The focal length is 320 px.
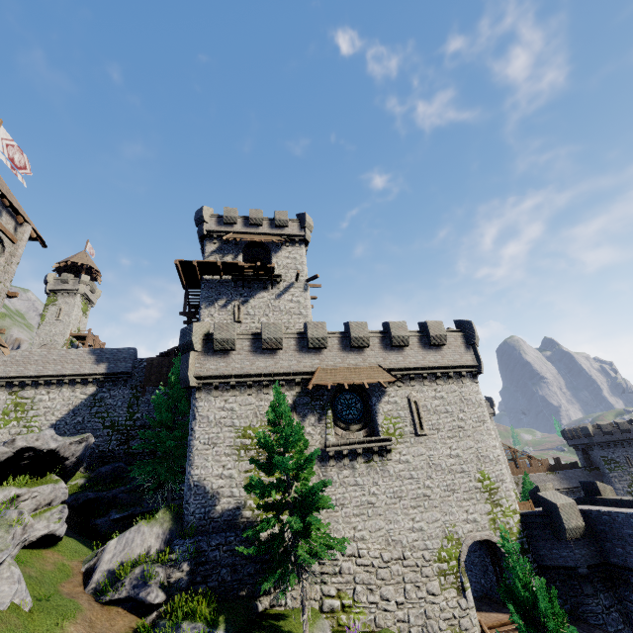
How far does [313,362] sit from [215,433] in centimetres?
722

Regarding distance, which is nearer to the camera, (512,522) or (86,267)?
(512,522)

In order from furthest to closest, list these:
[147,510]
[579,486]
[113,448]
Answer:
1. [579,486]
2. [113,448]
3. [147,510]

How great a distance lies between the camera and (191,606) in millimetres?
12906

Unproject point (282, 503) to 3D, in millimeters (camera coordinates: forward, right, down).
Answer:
(14703, -1585, 8707)

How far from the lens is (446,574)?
17234mm

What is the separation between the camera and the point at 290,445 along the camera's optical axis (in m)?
14.7

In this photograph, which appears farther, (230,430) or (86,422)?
(86,422)

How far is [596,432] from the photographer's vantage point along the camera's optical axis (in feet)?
180

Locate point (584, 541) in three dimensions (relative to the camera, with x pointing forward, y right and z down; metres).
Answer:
(18.09, 15.29, 12.86)

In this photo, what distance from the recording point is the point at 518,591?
10.9 metres

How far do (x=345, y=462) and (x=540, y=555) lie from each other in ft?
41.2

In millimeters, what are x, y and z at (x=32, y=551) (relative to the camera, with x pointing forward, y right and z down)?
(15430, -13863, 11452)

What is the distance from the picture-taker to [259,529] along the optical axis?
551 inches

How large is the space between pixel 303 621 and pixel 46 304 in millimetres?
64683

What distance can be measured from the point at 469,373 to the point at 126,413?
98.7ft

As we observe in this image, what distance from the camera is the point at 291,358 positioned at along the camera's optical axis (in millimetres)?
20688

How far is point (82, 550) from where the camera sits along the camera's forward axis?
58.7 ft

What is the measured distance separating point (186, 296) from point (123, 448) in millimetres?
14686

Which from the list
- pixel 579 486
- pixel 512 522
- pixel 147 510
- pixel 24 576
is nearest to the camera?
pixel 24 576

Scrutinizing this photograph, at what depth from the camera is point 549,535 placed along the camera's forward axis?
18516 millimetres

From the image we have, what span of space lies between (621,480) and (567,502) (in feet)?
168

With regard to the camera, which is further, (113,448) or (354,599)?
(113,448)
